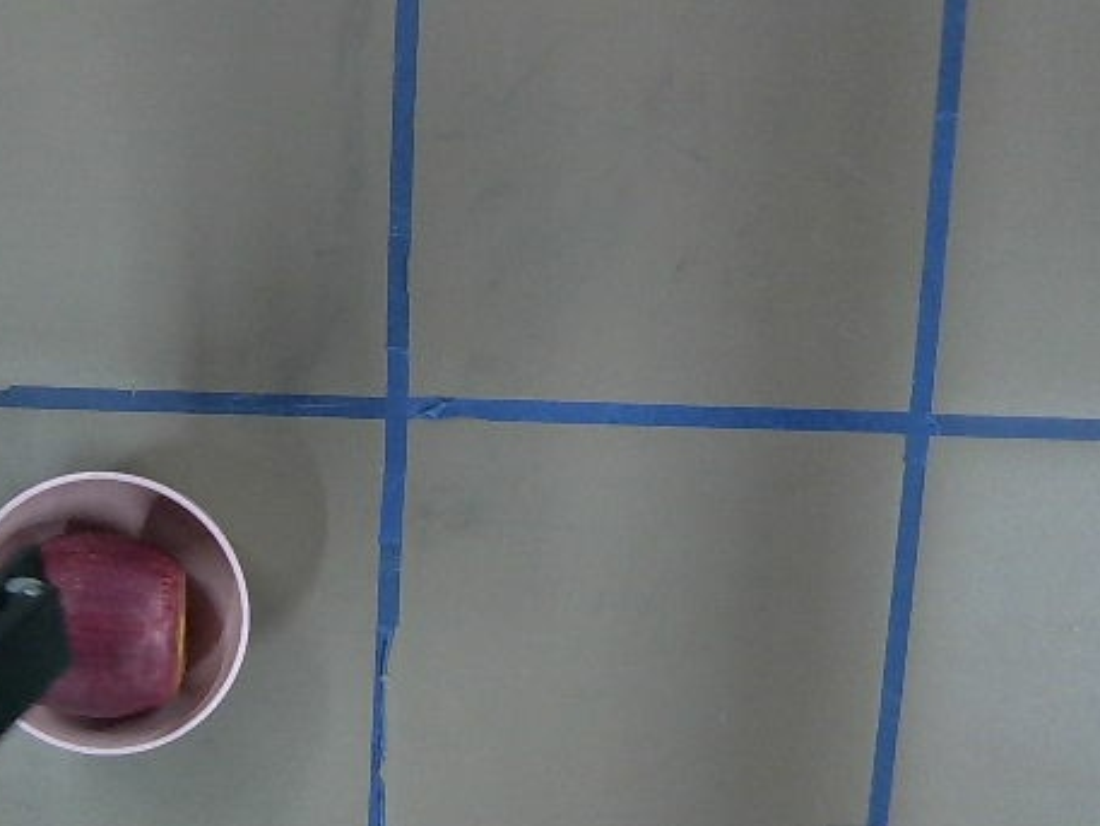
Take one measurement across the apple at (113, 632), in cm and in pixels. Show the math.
Real size ≈ 7.8 cm
Opposite edges: (113, 533), (113, 718)
Size in pixels = 718 - 533 = 185 px
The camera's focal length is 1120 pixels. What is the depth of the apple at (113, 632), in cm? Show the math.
Distance from the camera = focal length × real size / size in pixels = 1120 × 7.8 / 185 = 47.2 cm
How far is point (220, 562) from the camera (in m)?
0.499
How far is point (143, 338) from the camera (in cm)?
49.6
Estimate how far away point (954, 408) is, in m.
0.502
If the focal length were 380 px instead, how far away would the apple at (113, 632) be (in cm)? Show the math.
Distance from the camera = focal length × real size / size in pixels = 380 × 7.8 / 185 = 16.0 cm
